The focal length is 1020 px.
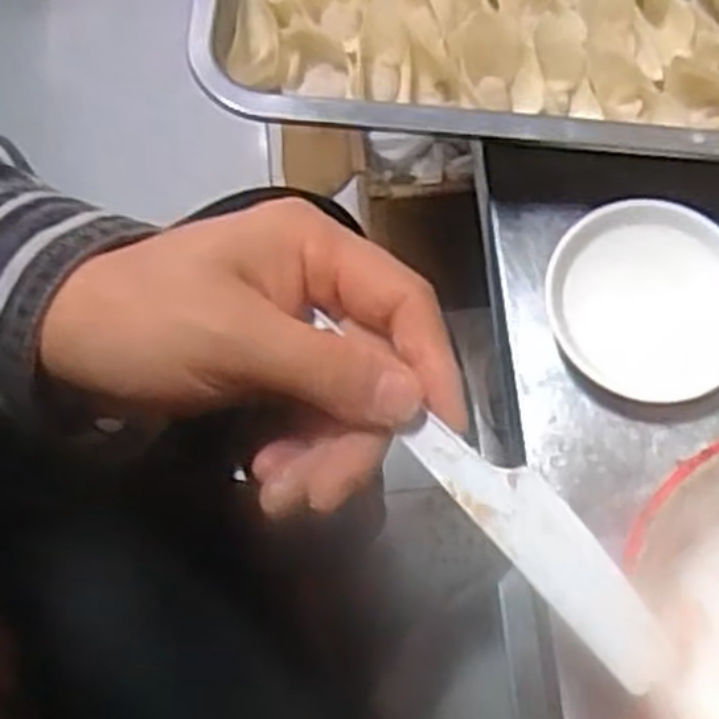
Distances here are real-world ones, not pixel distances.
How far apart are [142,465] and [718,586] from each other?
310mm

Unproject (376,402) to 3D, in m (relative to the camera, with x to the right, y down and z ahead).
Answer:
(0.005, 0.013, 0.301)

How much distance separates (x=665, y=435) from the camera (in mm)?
444

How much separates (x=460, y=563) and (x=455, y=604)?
41 mm

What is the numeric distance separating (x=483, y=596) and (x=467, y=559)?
0.127 feet

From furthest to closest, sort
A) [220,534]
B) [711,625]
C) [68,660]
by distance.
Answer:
[220,534] → [68,660] → [711,625]

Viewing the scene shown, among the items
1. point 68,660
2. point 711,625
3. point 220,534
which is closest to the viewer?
point 711,625

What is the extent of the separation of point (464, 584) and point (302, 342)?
2.289 feet

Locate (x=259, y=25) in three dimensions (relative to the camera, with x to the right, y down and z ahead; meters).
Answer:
(-0.047, -0.157, 0.491)

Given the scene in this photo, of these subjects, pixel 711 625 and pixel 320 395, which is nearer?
pixel 320 395

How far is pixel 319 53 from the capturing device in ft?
1.58

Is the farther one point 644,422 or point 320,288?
point 644,422

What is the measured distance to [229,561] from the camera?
0.54 m

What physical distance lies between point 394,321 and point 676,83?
234mm

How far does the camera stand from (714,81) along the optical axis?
1.532 feet

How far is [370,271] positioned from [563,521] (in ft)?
0.32

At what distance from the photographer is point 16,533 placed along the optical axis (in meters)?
0.52

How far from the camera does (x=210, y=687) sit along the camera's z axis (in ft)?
1.64

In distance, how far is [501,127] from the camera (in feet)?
1.46

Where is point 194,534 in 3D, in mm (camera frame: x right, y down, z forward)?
(-88, 95, 545)

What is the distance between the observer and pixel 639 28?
1.631ft

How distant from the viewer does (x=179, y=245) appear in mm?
308

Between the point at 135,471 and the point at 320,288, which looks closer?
the point at 320,288
